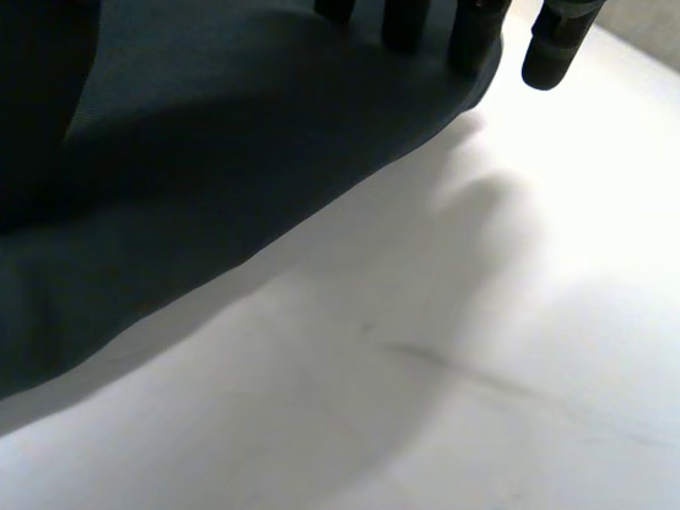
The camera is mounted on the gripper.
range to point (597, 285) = 17.8 cm.
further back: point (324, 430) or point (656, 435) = Point (656, 435).
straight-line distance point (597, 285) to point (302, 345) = 11.7 cm.
